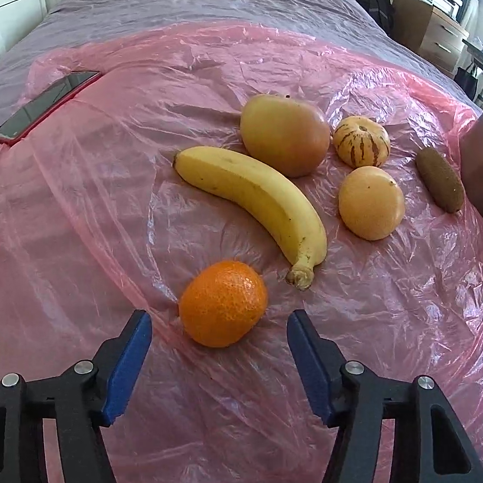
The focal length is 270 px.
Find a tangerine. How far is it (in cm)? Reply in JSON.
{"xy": [224, 303], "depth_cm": 11.6}
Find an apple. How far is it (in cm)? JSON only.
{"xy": [284, 136], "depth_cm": 17.2}
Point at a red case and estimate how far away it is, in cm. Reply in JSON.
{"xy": [47, 103], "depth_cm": 24.8}
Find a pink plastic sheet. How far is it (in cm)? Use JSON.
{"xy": [64, 235], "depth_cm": 14.5}
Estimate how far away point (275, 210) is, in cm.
15.6
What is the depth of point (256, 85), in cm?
23.1
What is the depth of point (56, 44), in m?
0.356
